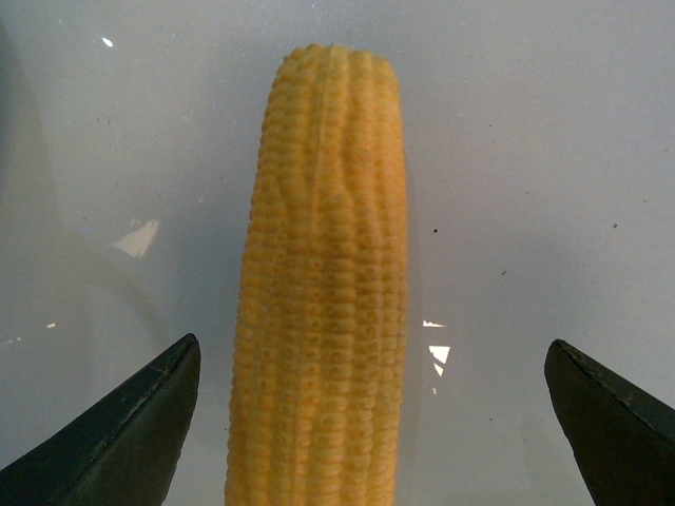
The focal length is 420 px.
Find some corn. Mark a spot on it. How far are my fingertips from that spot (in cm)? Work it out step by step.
Where the fingertips would meet: at (370, 352), depth: about 10.0 cm
Corn: at (328, 265), depth: about 10.5 cm
Ahead = object depth - fingertip depth = 10.5 - 10.0 = 0.5 cm
Right of the fingertips: about -1.0 cm
Down from the fingertips: about -2.1 cm
Straight-line distance = sqrt(ahead^2 + right^2 + down^2) = sqrt(0.5^2 + (-1.0)^2 + (-2.1)^2) = 2.4 cm
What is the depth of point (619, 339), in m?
0.151
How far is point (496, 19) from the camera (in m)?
0.152
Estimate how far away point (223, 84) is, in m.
0.159
